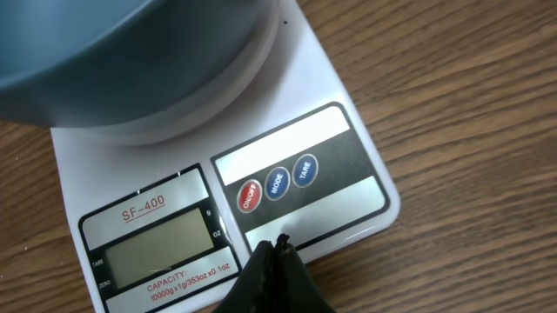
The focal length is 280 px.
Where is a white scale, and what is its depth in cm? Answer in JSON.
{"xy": [177, 203], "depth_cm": 13.6}
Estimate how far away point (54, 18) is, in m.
0.142
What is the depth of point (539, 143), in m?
0.137
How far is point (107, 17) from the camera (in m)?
0.141
